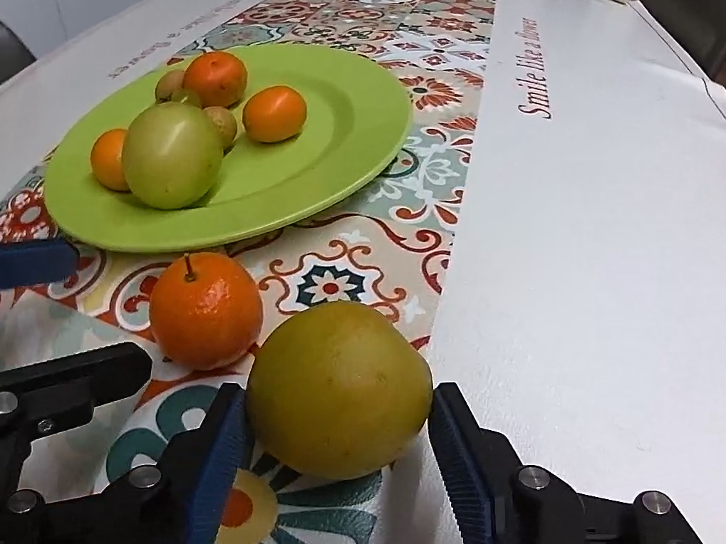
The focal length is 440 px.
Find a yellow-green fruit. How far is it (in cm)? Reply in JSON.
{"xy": [338, 394], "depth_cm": 10.2}
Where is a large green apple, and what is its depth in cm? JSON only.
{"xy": [172, 149], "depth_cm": 17.6}
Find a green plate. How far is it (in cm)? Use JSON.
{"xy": [353, 133], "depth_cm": 22.6}
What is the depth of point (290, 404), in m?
0.105
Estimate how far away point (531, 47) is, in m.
0.357
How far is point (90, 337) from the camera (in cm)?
16.4
